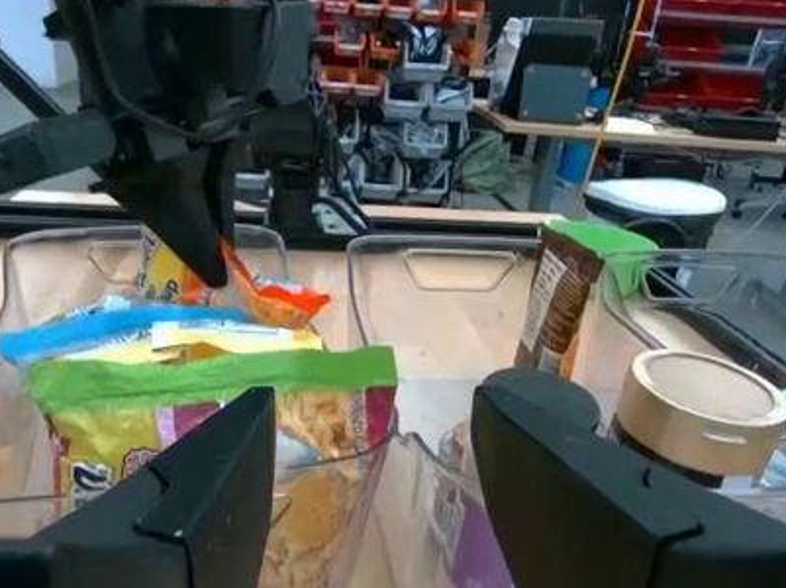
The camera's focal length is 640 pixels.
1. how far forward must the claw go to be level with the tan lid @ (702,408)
12.6 centimeters
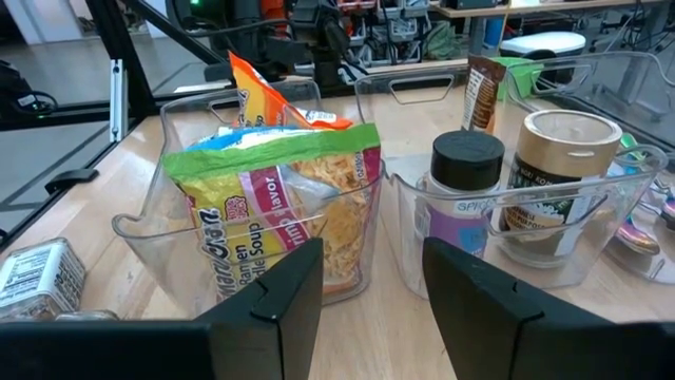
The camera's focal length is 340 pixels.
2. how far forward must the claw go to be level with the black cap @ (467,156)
10.9 centimeters
